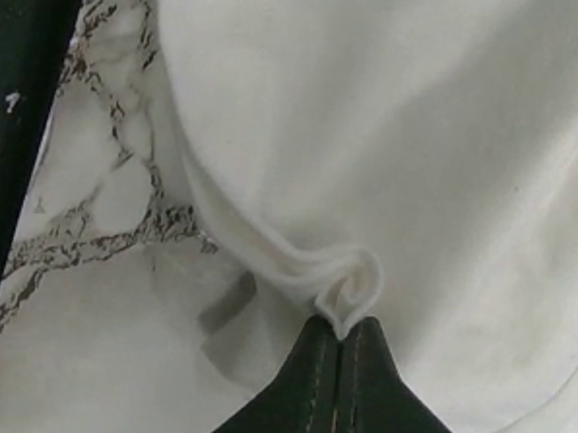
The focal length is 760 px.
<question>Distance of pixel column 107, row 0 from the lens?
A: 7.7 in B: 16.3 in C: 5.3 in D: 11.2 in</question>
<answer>C: 5.3 in</answer>
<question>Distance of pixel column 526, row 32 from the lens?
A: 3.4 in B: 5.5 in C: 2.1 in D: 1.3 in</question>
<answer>B: 5.5 in</answer>
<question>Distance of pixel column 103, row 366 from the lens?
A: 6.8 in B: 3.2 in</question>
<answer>A: 6.8 in</answer>
